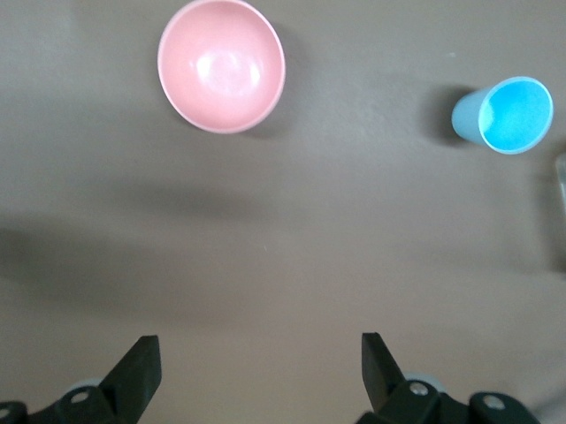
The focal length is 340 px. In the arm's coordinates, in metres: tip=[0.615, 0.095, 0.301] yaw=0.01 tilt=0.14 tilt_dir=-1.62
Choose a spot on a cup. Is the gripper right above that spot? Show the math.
Cup: at (506, 117)
Going straight down, the gripper lands at: (276, 201)
Offset right in the image ≈ 0.276 m
Offset up in the image ≈ 0.103 m
Image right, in the arm's axes = (cos(yaw), sin(yaw)) = (cos(0.01), sin(0.01)) = (1.000, 0.010)
Image up, in the arm's axes = (-sin(yaw), cos(yaw)) = (-0.010, 1.000)
Move = offset right · image right + offset up · image up = 0.276 · (1.000, 0.010) + 0.103 · (-0.010, 1.000) = (0.275, 0.106) m
New position = tip + move = (0.615, 0.095) + (0.275, 0.106) = (0.890, 0.201) m
Length of the move = √(0.275² + 0.106²) = 0.295 m
Lined up (within 0.02 m)? 0.295 ≥ 0.02, so no
